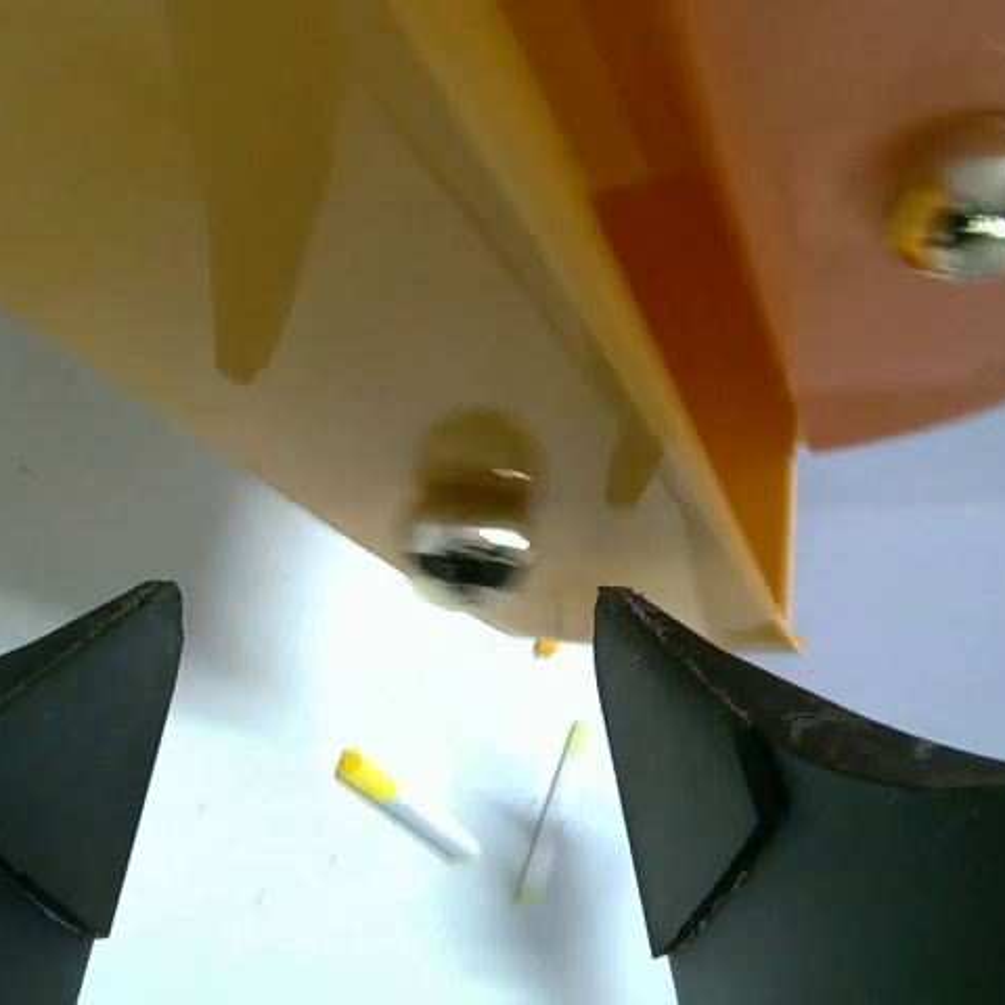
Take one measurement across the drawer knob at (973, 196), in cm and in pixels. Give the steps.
True span ≈ 2.3 cm
Opposite edges: (950, 126), (1000, 275)
Span in the image = √((1000 - 950)² + (275 - 126)²) = 157 px
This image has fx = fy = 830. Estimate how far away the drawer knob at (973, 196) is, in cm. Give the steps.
Distance from the camera = focal length · true span / span in the image = 830 · 2.3 / 157 = 12.2 cm
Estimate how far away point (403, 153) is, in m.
0.07
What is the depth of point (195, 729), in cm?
26.6
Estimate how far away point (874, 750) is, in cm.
7.5
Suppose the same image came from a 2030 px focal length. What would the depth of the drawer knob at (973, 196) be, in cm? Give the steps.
Distance from the camera = focal length · true span / span in the image = 2030 · 2.3 / 157 = 29.7 cm
